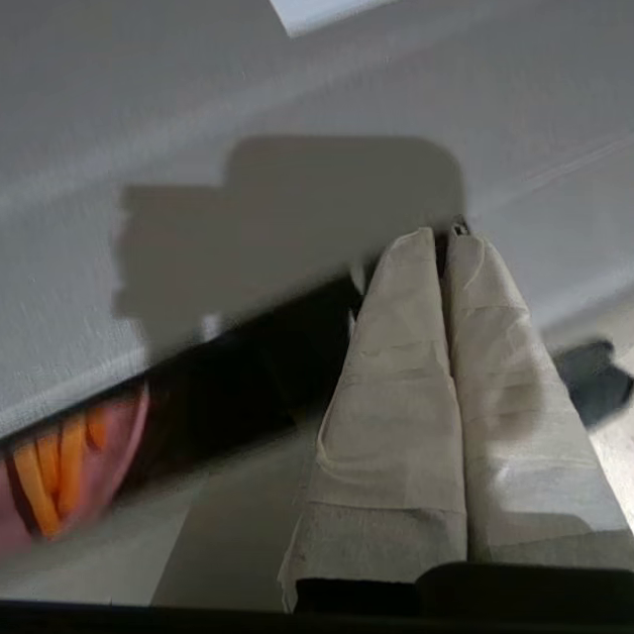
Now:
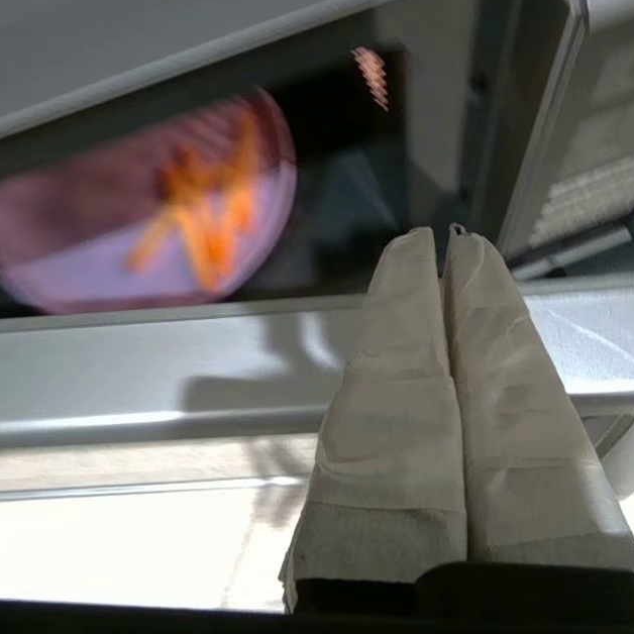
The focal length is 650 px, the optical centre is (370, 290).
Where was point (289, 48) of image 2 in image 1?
[50, 428]
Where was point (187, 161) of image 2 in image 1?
hidden
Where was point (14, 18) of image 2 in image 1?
out of view
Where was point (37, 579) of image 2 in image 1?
out of view
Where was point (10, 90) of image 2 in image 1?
out of view
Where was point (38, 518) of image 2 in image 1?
out of view
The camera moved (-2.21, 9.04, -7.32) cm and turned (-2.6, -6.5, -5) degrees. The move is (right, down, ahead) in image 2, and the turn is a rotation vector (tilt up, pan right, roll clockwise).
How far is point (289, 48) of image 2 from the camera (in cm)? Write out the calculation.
In image 1: (50, 428)
Lens distortion: small
With the camera's turn undone = (50, 428) rotated by (2.6, 6.5, 5) degrees = (130, 368)
Disparity in y = 368 − 48 = 320 px
Pixels from centre = 368 − 290 = 78 px
Depth = (focal length × move down − pixels from centre × move ahead) / disparity = (650 × 9.04 − 78 × (-7.32)) / 320 = (5876 − (-570.96)) / 320 = 6446.96 / 320 = 20.1 cm
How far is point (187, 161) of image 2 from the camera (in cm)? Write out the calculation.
In image 1: hidden, so can't triangulate
Depth ≈ 40.4 cm
